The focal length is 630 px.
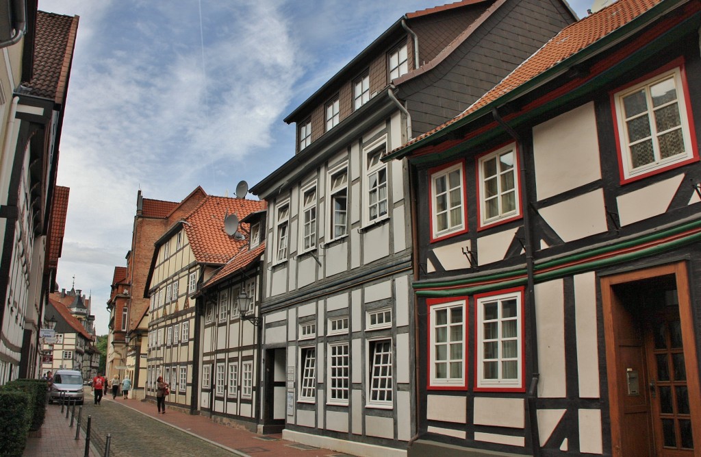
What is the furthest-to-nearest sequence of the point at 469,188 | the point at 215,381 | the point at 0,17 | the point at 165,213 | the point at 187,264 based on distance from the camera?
the point at 165,213 > the point at 187,264 > the point at 215,381 > the point at 469,188 > the point at 0,17

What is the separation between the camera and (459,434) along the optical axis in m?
10.6

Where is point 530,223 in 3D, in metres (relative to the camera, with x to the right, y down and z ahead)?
(2.80, -0.09, 9.80)

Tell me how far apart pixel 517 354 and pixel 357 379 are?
5085mm

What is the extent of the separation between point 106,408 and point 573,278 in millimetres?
27324

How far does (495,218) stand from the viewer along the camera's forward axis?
1050 cm

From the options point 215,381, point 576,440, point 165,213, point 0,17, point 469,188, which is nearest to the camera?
point 0,17

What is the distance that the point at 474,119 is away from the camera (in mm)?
10453

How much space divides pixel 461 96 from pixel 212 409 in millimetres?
17358

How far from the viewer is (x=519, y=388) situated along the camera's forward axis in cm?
956

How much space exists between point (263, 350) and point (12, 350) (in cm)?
741

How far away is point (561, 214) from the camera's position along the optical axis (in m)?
9.30

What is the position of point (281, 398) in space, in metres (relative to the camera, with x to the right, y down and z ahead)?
(-2.17, 5.31, 19.75)

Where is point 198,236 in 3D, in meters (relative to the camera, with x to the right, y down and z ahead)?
(-7.32, 0.40, 30.34)

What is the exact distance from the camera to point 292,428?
675 inches

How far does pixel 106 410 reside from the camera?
94.7 ft

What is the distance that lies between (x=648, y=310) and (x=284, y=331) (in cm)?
1186

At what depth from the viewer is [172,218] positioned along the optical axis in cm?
5278

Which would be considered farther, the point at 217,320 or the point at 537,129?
the point at 217,320

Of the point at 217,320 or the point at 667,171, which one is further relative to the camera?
the point at 217,320

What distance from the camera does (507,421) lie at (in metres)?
9.70

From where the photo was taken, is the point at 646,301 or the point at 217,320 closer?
the point at 646,301

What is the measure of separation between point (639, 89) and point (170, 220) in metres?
49.0
